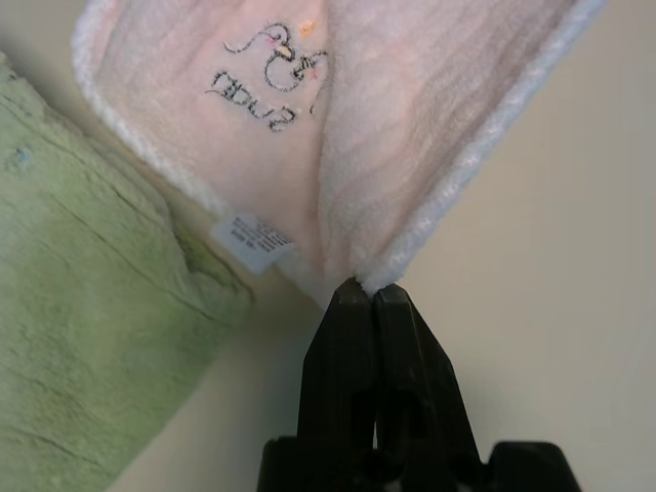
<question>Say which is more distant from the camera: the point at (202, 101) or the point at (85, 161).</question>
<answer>the point at (202, 101)</answer>
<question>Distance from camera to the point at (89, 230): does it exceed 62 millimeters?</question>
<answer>yep</answer>
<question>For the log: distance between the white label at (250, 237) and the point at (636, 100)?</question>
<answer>approximately 171 millimeters</answer>
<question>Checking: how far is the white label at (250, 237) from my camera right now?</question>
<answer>approximately 168 millimeters</answer>
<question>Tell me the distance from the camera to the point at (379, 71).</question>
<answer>approximately 147 millimeters</answer>
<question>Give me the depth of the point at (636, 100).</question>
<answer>approximately 170 millimeters</answer>
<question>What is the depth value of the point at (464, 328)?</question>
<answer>approximately 163 millimeters</answer>
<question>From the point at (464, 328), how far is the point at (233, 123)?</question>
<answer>approximately 128 millimeters</answer>
